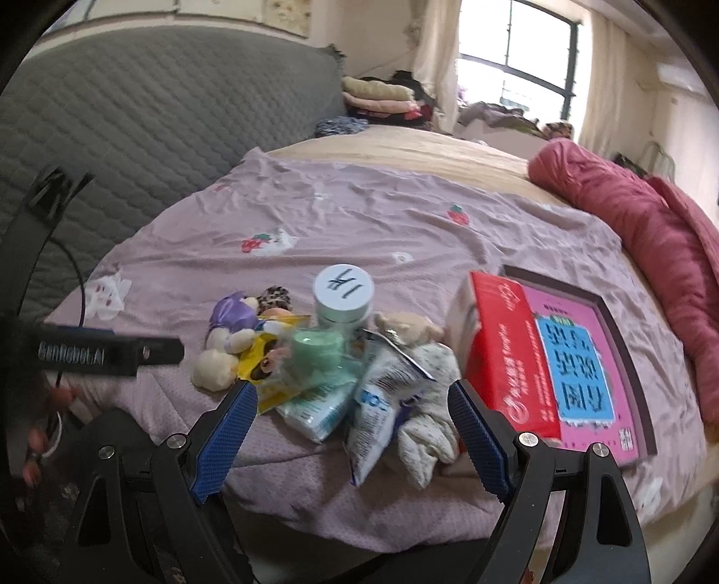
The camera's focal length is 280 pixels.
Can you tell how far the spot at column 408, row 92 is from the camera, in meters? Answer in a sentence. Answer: In camera coordinates, the spot at column 408, row 92 has a depth of 1.499 meters.
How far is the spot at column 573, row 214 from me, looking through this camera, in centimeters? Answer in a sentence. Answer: In this image, the depth of the spot at column 573, row 214 is roughly 57.7 centimeters.
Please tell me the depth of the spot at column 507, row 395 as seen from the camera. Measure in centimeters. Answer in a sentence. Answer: Seen from the camera, the spot at column 507, row 395 lies at a depth of 16.3 centimeters.
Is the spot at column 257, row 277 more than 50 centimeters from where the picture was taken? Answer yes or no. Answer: no
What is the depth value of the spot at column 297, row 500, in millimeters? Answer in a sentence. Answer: Seen from the camera, the spot at column 297, row 500 lies at a depth of 195 millimeters.
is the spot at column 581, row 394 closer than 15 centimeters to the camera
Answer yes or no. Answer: no
